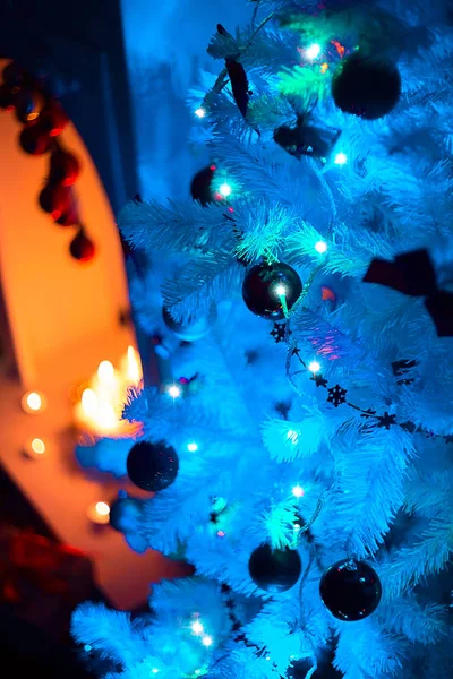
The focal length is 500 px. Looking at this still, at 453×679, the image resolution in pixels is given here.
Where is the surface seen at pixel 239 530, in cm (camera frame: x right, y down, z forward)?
(3, 41, 109)

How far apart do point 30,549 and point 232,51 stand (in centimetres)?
149

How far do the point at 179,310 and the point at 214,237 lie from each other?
0.13 m

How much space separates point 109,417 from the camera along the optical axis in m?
1.53

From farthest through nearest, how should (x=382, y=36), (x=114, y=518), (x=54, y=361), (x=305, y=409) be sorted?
1. (x=54, y=361)
2. (x=114, y=518)
3. (x=305, y=409)
4. (x=382, y=36)

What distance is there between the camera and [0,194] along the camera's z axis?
148cm

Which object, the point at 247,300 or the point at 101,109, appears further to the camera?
the point at 101,109

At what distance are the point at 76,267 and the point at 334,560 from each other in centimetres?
112

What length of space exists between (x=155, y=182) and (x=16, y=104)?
442 mm

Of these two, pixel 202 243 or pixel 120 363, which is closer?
pixel 202 243

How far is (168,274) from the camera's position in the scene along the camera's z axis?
4.20 feet

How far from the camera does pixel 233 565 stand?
1.04m

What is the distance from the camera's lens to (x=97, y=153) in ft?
4.97

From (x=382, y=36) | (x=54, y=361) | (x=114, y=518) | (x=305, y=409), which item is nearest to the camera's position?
(x=382, y=36)

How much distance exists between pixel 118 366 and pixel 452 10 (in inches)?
49.8

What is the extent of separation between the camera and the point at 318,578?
96cm

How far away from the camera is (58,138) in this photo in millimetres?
1490

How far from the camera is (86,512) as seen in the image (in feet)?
5.40

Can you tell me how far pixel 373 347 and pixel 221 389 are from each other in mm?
488

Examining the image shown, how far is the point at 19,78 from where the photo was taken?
1.42 meters

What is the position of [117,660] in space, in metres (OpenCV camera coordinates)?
(-0.24, 0.70, 1.10)

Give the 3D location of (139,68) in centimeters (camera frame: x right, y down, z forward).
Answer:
(-24, -76, 141)

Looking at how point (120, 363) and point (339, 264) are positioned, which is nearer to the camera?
point (339, 264)
